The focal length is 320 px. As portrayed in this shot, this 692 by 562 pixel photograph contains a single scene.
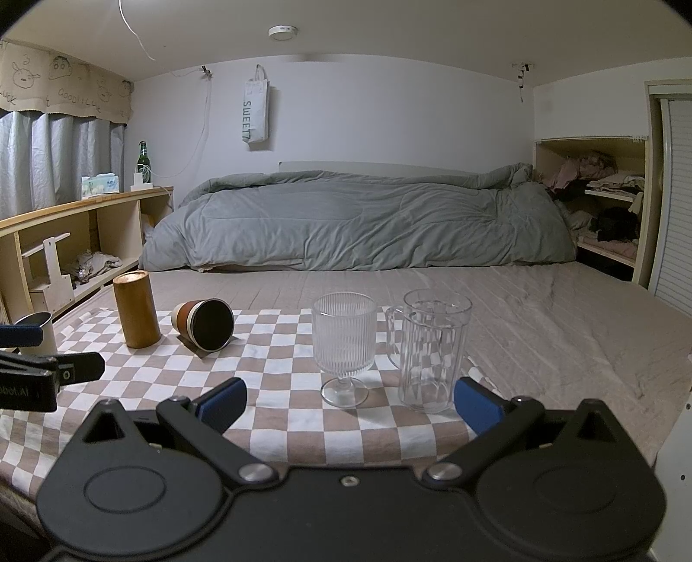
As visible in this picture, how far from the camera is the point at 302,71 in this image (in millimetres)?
1241

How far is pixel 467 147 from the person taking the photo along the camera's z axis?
144.5 centimetres

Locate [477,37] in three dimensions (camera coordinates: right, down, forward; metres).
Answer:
(0.521, -1.099, 0.937)

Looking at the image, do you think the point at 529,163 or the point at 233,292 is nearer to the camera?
the point at 233,292

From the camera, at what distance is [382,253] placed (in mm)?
1182

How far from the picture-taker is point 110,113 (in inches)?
40.71

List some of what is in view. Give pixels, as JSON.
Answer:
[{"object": "clear mug", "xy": [433, 350]}, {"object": "ribbed stem glass", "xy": [344, 346]}]

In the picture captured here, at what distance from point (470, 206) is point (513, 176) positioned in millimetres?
418

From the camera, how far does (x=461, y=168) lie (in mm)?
1485

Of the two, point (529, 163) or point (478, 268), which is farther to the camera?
point (529, 163)

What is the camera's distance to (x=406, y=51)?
45.85 inches

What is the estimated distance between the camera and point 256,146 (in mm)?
1365

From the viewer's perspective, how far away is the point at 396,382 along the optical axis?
0.410 m

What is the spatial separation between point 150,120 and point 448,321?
5.715 feet

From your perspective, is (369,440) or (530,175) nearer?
(369,440)

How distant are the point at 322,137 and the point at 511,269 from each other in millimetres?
1029

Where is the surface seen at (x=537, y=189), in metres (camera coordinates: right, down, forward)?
(0.939, -0.566, 1.380)

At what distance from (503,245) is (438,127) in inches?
27.22
